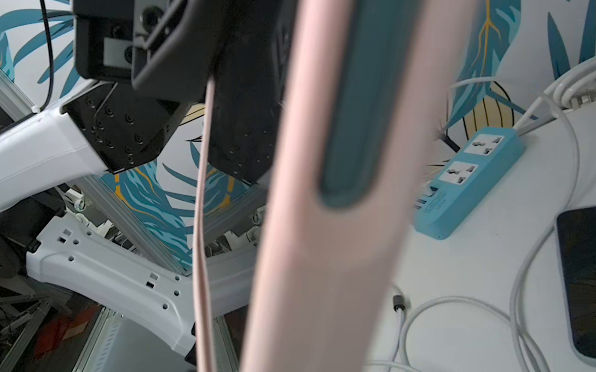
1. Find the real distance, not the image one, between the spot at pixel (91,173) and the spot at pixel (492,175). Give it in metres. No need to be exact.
0.47
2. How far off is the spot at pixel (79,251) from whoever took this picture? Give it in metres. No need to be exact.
0.34
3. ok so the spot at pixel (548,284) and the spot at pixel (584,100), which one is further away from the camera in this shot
spot at pixel (584,100)
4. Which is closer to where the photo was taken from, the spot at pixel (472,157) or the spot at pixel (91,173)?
spot at pixel (91,173)
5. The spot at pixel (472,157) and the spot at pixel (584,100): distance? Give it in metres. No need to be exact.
0.15
